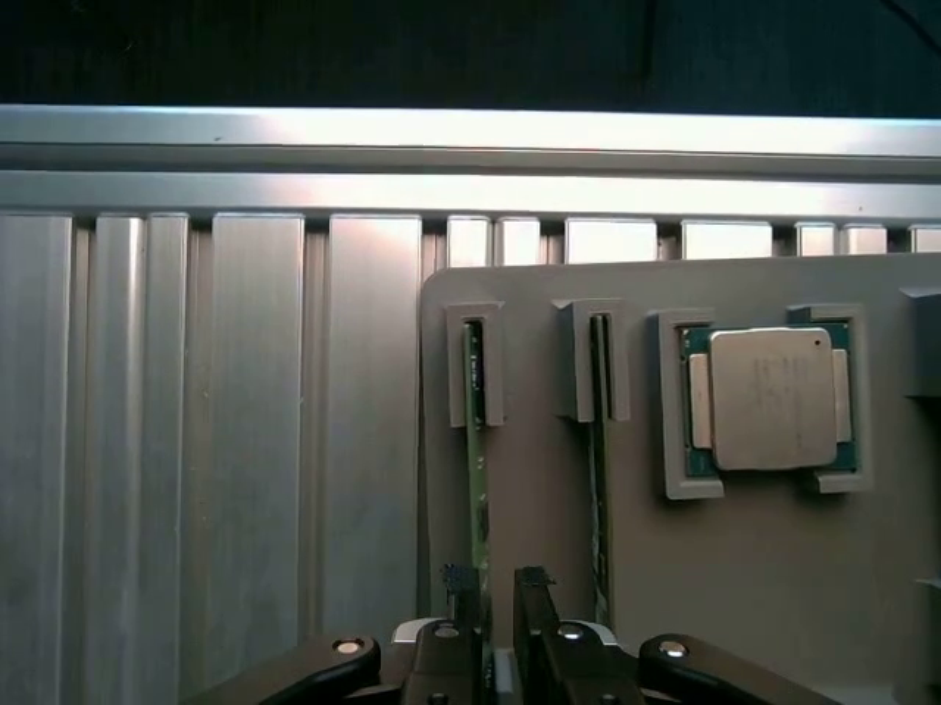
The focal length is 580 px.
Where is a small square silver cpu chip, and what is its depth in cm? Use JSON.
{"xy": [769, 373], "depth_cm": 17.4}
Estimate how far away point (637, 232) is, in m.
0.197
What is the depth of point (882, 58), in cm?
109.5
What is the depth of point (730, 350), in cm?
17.4
